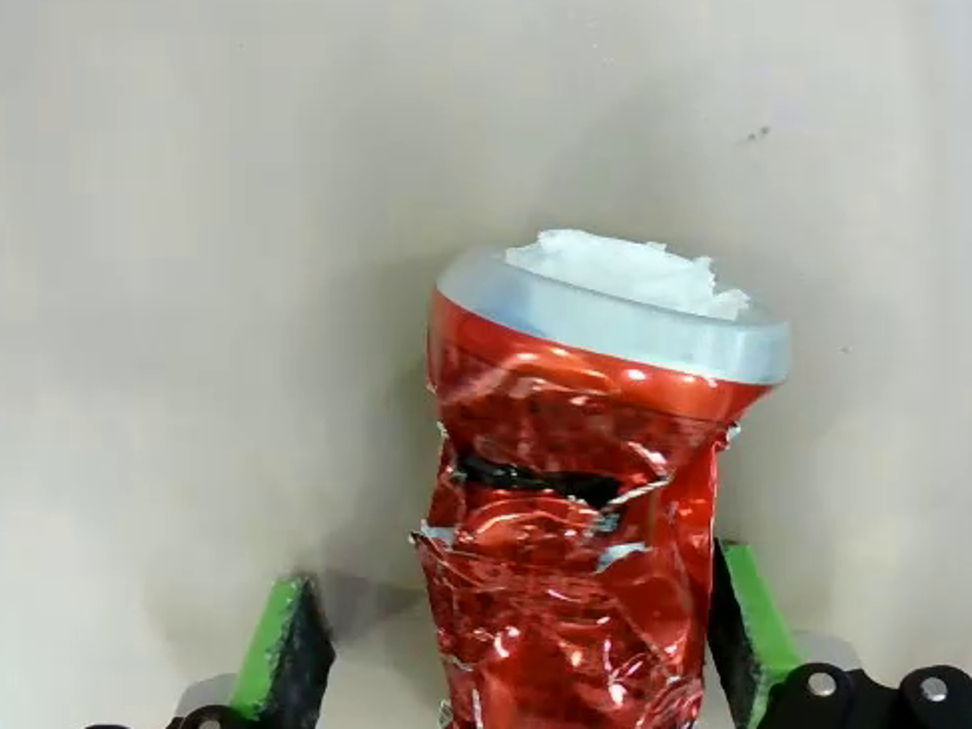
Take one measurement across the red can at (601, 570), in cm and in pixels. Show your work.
Actual span ~ 4.4 cm
Opposite edges: (416, 531), (709, 594)
Span in pixels = sqrt((709 - 416)**2 + (594 - 531)**2) = 300 px
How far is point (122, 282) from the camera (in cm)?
12.6
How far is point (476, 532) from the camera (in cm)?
9.3
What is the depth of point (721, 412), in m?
0.086
